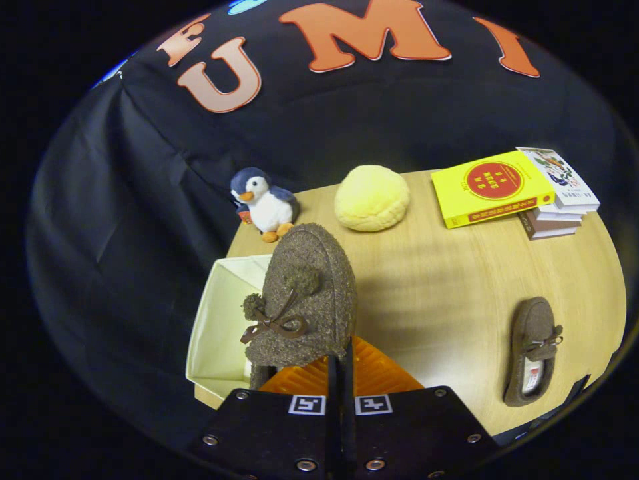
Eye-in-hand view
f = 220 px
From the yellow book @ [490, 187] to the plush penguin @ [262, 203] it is 557 millimeters.
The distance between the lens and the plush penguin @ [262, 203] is 560 millimeters.
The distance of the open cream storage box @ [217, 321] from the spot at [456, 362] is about 441 millimeters.
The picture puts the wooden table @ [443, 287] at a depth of 352 millimeters.
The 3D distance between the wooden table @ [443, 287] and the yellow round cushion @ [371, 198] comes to 245 millimeters.
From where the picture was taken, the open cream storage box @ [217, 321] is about 362 millimeters away.
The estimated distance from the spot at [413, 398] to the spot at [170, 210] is 1099 millimeters.
